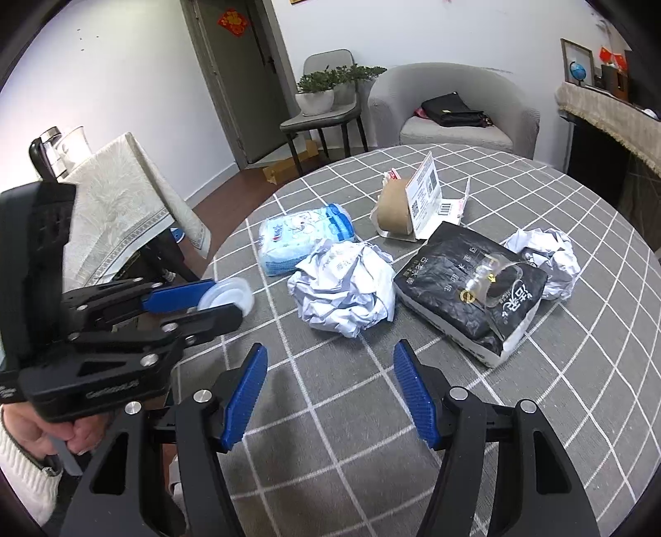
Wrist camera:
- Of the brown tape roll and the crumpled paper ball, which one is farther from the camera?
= brown tape roll
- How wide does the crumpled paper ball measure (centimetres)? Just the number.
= 5.8
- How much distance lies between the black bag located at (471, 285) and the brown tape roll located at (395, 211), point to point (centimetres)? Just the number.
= 7.7
